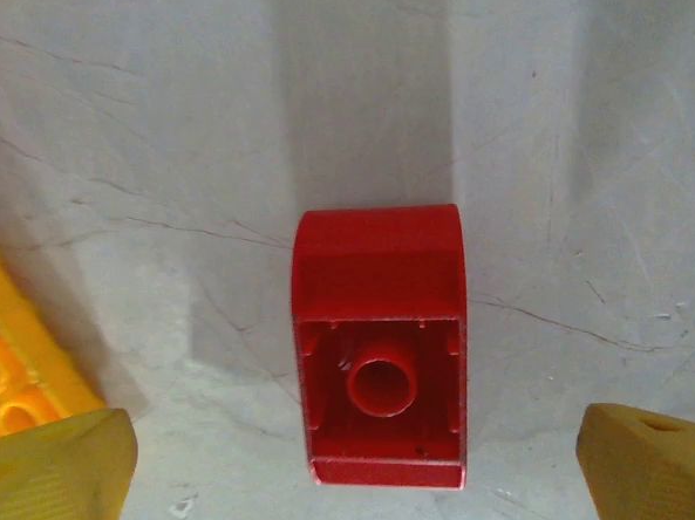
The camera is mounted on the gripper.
Seen from the camera, the surface at 140,429 lies at a depth of 125 millimetres.
The real-world distance between the surface at 249,376 and the surface at 140,429 is approximately 37 millimetres.
Measured from the camera, the surface at 75,60 is 101 millimetres away.
The depth at the surface at 307,117 is 97 millimetres.
Along the camera's viewing axis, the surface at 249,376 is 116 millimetres out.
